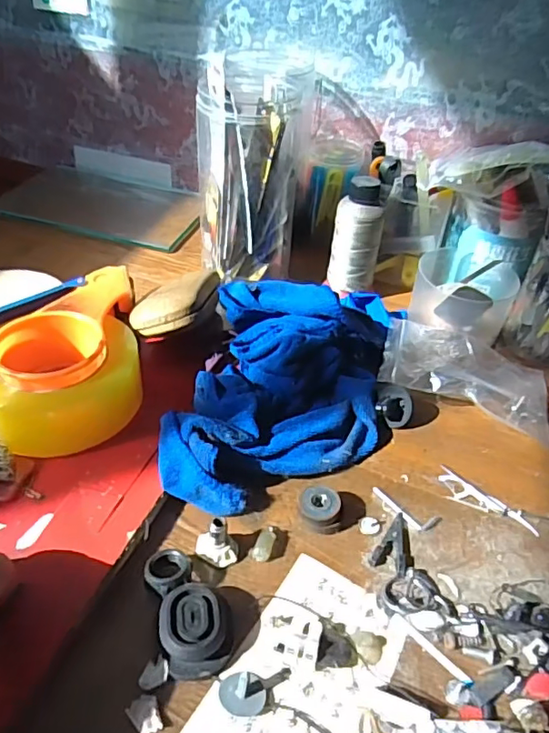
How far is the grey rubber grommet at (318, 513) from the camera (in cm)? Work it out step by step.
Edge pixels: (322, 486), (322, 533)
True size: about 3.2 cm
Size in pixels = 533 - 486 = 47 px
Focal length: about 560 px
Depth = focal length * true size / size in pixels = 560 * 3.2 / 47 = 38.1 cm
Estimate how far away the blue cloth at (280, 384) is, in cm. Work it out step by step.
Edge pixels: (160, 427), (384, 427)
True size: about 18.5 cm
Size in pixels = 384 - 160 = 224 px
Depth = focal length * true size / size in pixels = 560 * 18.5 / 224 = 46.2 cm
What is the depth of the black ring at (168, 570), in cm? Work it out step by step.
Edge pixels: (145, 583), (189, 558)
True size: about 3.0 cm
Size in pixels = sqrt((189 - 145)^2 + (583 - 558)^2) = 51 px
Depth = focal length * true size / size in pixels = 560 * 3.0 / 51 = 32.9 cm
